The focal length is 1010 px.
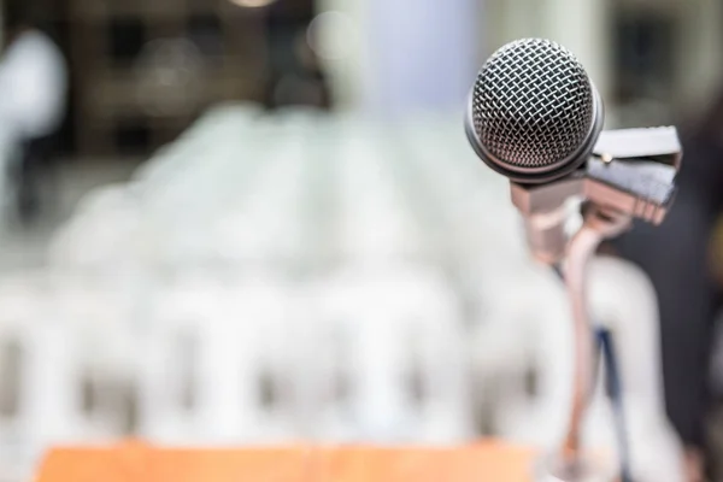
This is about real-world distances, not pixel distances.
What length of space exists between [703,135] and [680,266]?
27cm

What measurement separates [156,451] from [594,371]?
1.32 ft

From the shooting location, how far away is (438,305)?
243cm

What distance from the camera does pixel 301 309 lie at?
250 centimetres

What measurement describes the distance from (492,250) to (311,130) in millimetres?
2155

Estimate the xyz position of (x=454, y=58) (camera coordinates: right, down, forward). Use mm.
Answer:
(545, -1064, 5875)

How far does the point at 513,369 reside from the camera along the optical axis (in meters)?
2.61

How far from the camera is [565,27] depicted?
6773 millimetres

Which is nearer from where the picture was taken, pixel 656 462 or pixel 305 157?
pixel 656 462

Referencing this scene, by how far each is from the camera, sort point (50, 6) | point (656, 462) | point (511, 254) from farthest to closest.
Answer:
point (50, 6) → point (511, 254) → point (656, 462)

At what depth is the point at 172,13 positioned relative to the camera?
897cm

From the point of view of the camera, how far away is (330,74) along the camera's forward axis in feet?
23.9

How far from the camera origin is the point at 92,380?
2.74 m

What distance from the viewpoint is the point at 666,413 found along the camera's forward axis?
205cm

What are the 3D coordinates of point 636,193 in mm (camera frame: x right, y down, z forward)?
(196, -34, 719)

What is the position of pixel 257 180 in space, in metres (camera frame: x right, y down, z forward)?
(-0.38, -0.22, 3.68)

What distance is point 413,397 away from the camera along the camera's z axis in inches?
103

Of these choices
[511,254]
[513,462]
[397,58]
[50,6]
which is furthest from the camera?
[50,6]

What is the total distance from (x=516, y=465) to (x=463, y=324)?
1942 millimetres

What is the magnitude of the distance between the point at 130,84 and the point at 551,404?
7296 millimetres

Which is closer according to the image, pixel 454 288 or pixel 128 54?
pixel 454 288

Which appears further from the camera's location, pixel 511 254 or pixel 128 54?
pixel 128 54

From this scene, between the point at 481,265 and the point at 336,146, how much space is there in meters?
2.10
